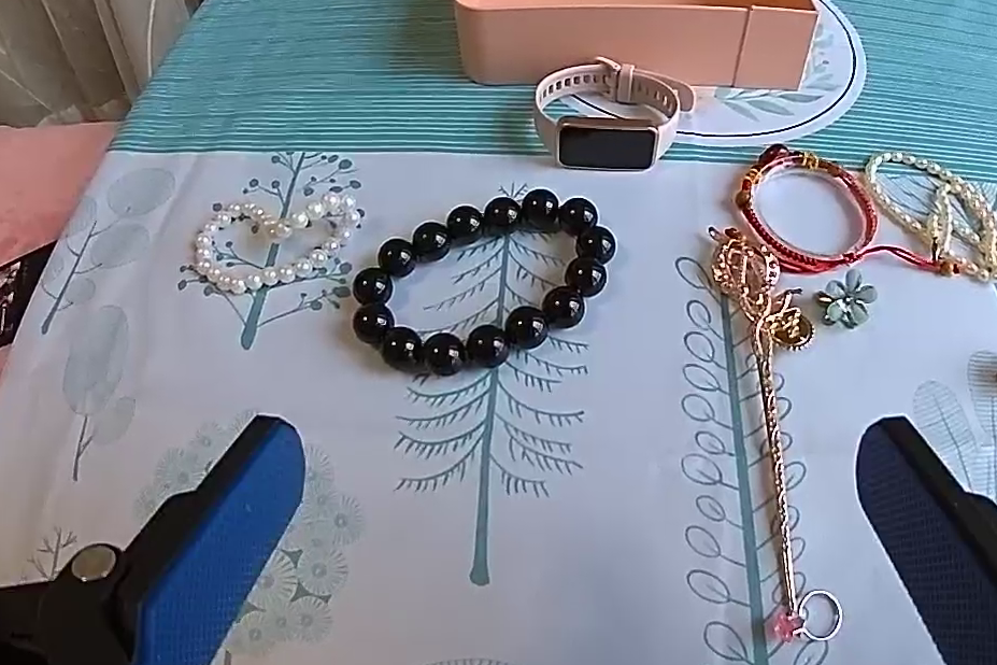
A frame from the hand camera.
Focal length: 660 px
Q: How wide is the white smartwatch from the gripper's point of view? In meters, please. Answer in JSON.
A: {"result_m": 0.070}
Q: Can you tell how far the pink box is from the camera? In meters, please. Answer in JSON.
A: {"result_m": 0.293}
Q: Calculate the distance from the pink box at pixel (730,11) to the white smartwatch at pixel (581,142). In meters, please. Answer in JSON.
A: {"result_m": 0.098}
Q: At what distance from the camera does the white smartwatch appear? In meters, please. Answer in JSON.
A: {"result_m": 0.281}
